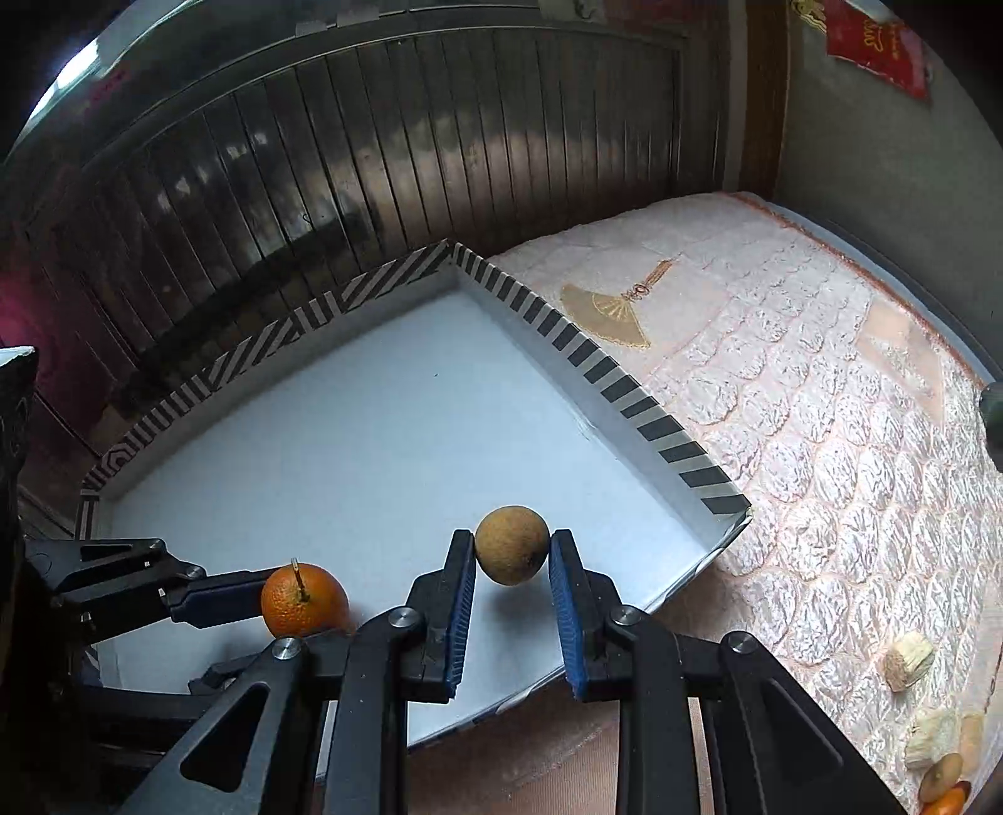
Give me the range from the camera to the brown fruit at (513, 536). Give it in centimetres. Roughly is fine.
12 centimetres.
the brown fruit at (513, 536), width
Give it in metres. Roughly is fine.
0.02 metres.
